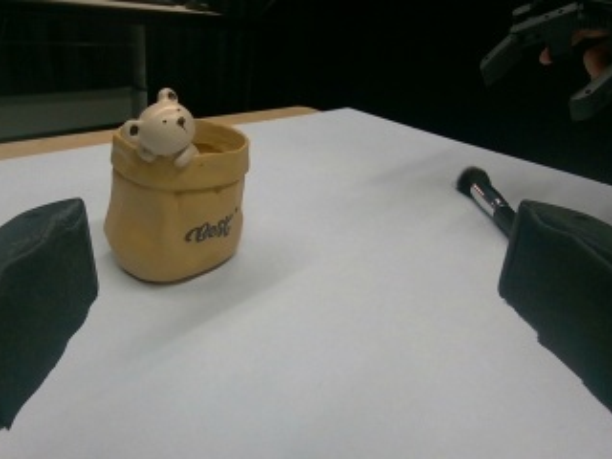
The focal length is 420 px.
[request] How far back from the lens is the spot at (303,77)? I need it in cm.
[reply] 142.4 centimetres
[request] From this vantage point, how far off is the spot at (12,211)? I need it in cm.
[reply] 27.3 centimetres
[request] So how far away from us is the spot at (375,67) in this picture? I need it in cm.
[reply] 111.3 centimetres
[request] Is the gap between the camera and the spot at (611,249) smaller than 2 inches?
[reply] No
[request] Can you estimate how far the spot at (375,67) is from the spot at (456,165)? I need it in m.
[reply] 0.671 metres
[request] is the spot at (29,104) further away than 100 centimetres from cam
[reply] Yes
